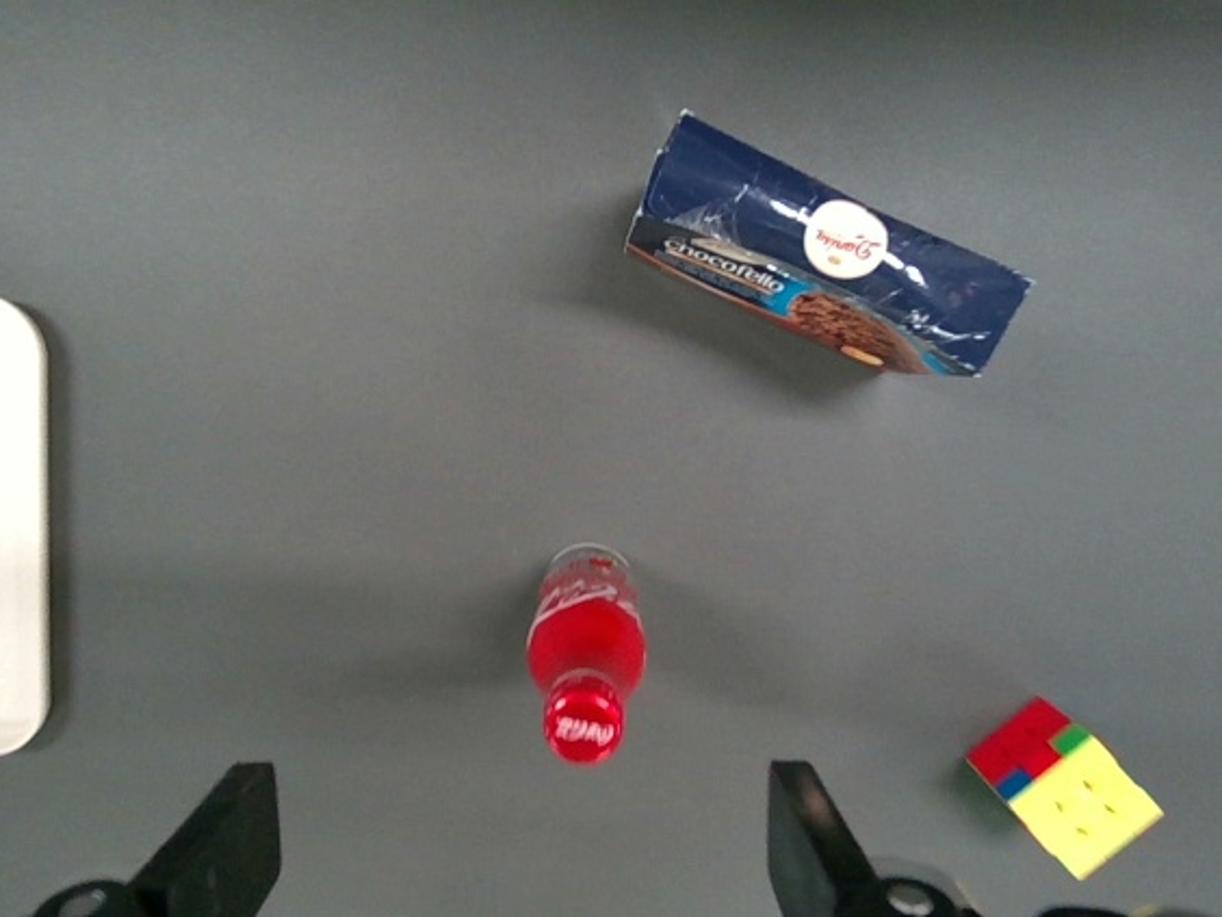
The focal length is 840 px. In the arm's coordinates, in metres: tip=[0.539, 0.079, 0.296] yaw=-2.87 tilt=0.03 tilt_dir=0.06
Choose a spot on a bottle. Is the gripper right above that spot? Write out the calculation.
Bottle: at (588, 651)
Spot straight below the gripper: (568, 516)
Error right in the image ≈ 0.011 m
Error up in the image ≈ -0.034 m
Image right, in the arm's axes = (cos(yaw), sin(yaw)) = (cos(-2.87), sin(-2.87)) = (-0.963, -0.268)
Image up, in the arm's axes = (-sin(yaw), cos(yaw)) = (0.268, -0.963)
Move = error right × image right + error up × image up = 0.011 × (-0.963, -0.268) + (-0.034) × (0.268, -0.963) = (-0.020, 0.030) m
Target = tip + move = (0.539, 0.079) + (-0.020, 0.030) = (0.519, 0.109) m
Length of the move = √((-0.020)² + 0.030²) = 0.036 m
Lined up (within 0.02 m)? 0.036 ≥ 0.02, so no
